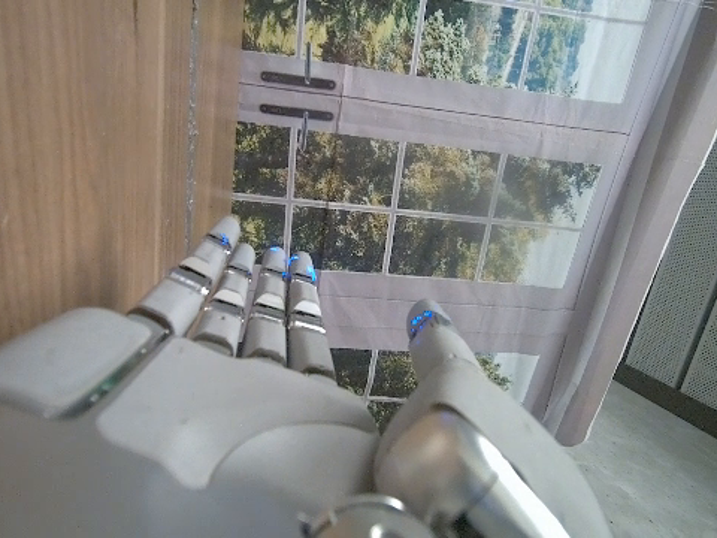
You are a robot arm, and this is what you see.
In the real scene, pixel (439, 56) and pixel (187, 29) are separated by 44 centimetres, point to point.
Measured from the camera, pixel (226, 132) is 47 centimetres away.
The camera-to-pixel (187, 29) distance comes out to 28 centimetres.
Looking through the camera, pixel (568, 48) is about 63 centimetres away.
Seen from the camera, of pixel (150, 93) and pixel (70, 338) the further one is pixel (150, 93).
